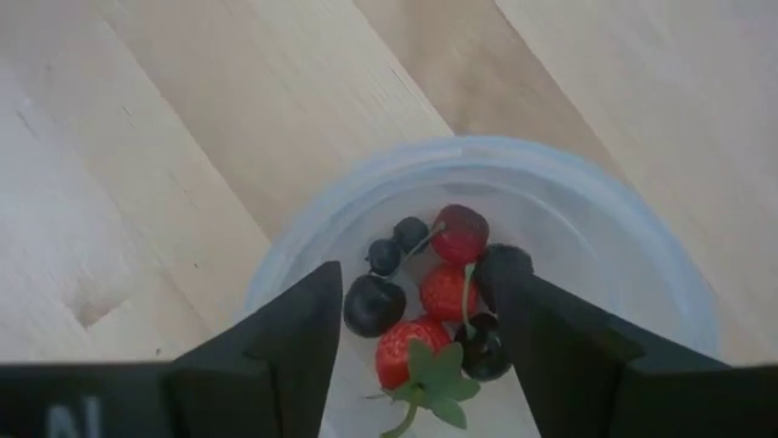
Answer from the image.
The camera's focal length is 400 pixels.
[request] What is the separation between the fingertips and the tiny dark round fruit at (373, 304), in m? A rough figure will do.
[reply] Distance is 0.05 metres.
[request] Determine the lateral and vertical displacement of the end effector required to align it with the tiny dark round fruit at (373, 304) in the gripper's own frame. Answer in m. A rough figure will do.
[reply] Shift 0.02 metres to the left and 0.03 metres down.
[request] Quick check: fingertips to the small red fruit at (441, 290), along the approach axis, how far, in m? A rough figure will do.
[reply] That'd be 0.04 metres.
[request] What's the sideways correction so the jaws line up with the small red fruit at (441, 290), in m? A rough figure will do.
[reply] Should be 0.01 metres to the right.
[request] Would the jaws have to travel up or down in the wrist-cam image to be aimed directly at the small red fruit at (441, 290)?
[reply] Move down in the image.
